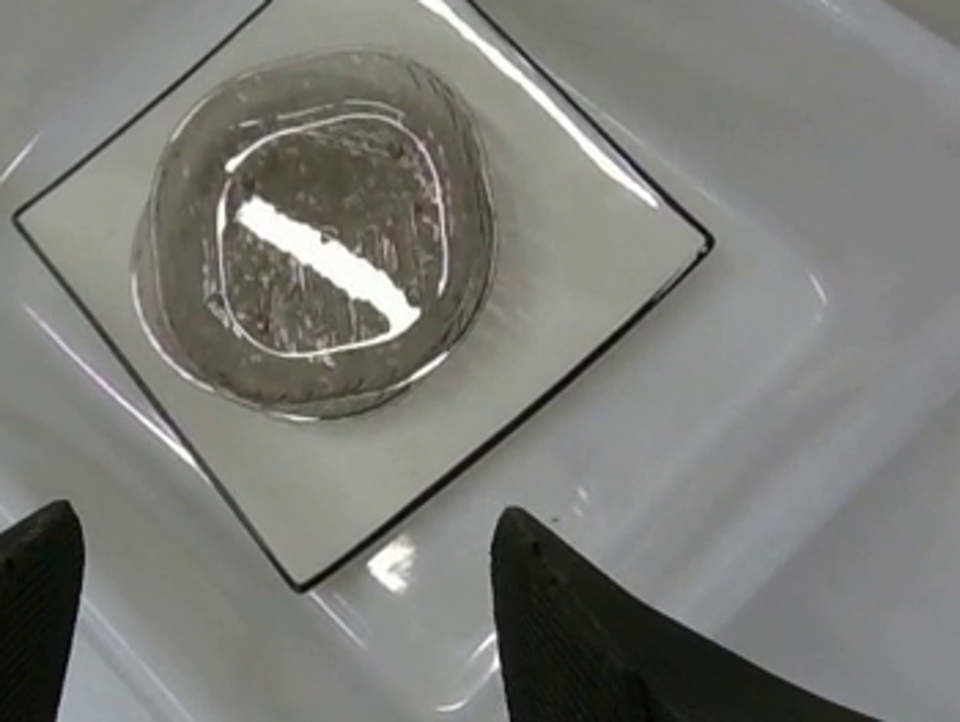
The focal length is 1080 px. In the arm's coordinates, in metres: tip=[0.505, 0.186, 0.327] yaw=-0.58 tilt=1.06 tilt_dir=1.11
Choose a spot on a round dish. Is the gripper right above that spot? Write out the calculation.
Round dish: at (319, 231)
Spot straight below the gripper: (467, 562)
Offset right in the picture: about -0.058 m
Offset up in the picture: about 0.136 m
Picture right, in the arm's axes = (cos(yaw), sin(yaw)) = (cos(-0.58), sin(-0.58)) = (0.836, -0.548)
Picture up, in the arm's axes = (-sin(yaw), cos(yaw)) = (0.548, 0.836)
Move = offset right * picture right + offset up * picture up = -0.058 * (0.836, -0.548) + 0.136 * (0.548, 0.836) = (0.026, 0.145) m
Goal = tip + move = (0.505, 0.186) + (0.026, 0.145) = (0.531, 0.331) m
Length of the move = sqrt(0.026^2 + 0.145^2) = 0.147 m
Lined up (within 0.02 m)? 0.147 >= 0.02, so no
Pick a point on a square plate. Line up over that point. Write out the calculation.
Square plate: at (593, 248)
Spot straight below the gripper: (467, 562)
Offset right in the picture: about 0.054 m
Offset up in the picture: about 0.125 m
Picture right, in the arm's axes = (cos(yaw), sin(yaw)) = (cos(-0.58), sin(-0.58)) = (0.836, -0.548)
Picture up, in the arm's axes = (-sin(yaw), cos(yaw)) = (0.548, 0.836)
Move = offset right * picture right + offset up * picture up = 0.054 * (0.836, -0.548) + 0.125 * (0.548, 0.836) = (0.114, 0.075) m
Goal = tip + move = (0.505, 0.186) + (0.114, 0.075) = (0.619, 0.261) m
Length of the move = sqrt(0.114^2 + 0.075^2) = 0.136 m
Lined up before the move (within 0.02 m)? 0.136 >= 0.02, so no
